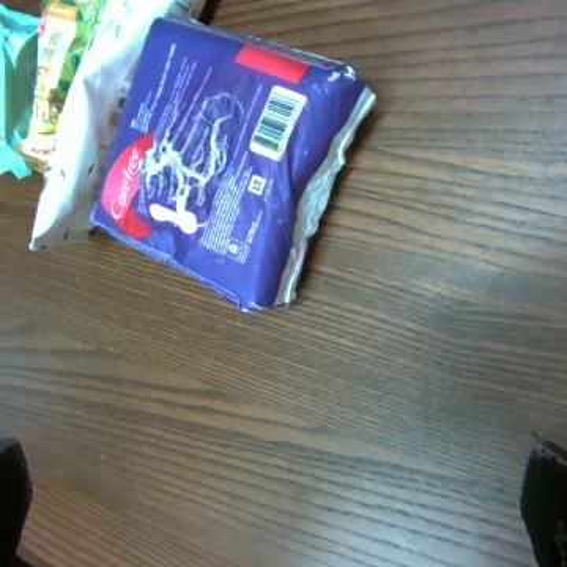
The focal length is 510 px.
Query: In the camera's view, which direction should the gripper travel to get farther from the teal packet @ (5,29), left or right?
Result: right
Query: Is it correct to say that the teal packet @ (5,29) sits nearer to the camera than the white barcode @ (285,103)?
Result: no
Query: If the teal packet @ (5,29) gets towed away from the middle of the image, which side goes last, right or left?
Result: right
Query: A robot ignoring depth compares the image sizes of the teal packet @ (5,29) and the white barcode. Would it underestimate or overestimate the true size of the teal packet @ (5,29) relative to the white barcode?
Result: underestimate
